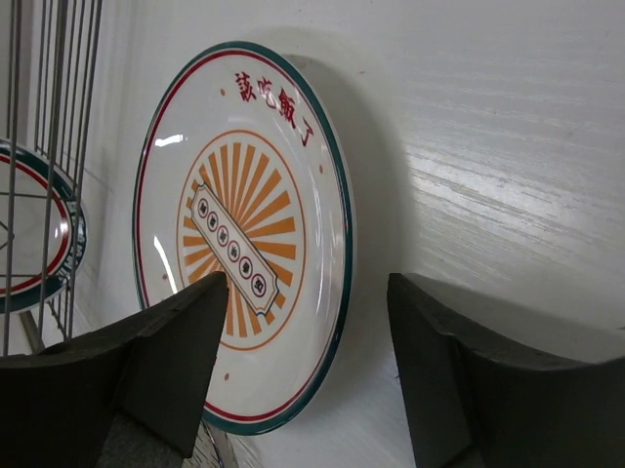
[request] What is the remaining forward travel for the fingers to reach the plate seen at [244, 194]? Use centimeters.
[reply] about 7.0 cm
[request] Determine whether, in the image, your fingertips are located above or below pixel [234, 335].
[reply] above
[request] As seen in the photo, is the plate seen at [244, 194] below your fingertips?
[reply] no
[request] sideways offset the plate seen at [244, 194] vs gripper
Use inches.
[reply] left 1.4 in
